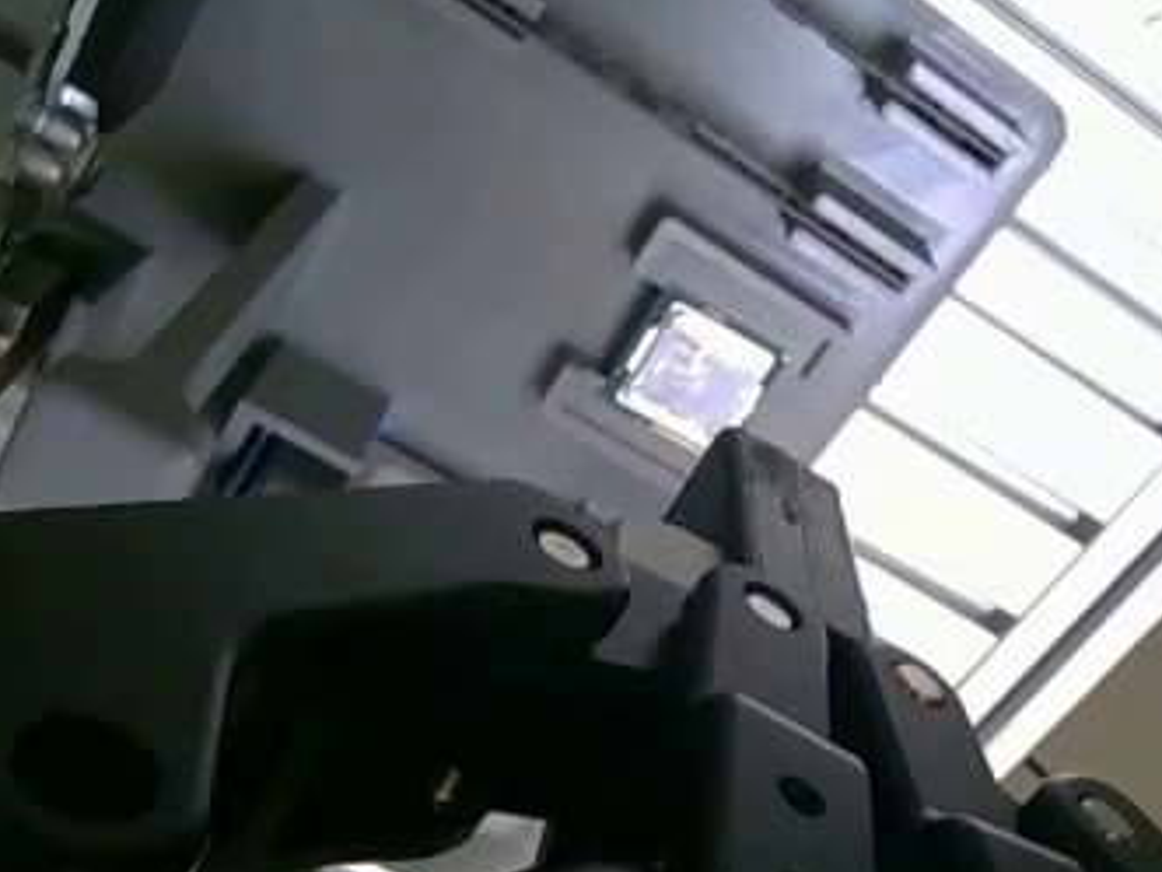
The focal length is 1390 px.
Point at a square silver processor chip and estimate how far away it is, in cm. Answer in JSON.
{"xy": [694, 376], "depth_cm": 35.8}
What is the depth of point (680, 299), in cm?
34.9
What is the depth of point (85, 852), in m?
0.065
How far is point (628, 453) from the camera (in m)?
0.373
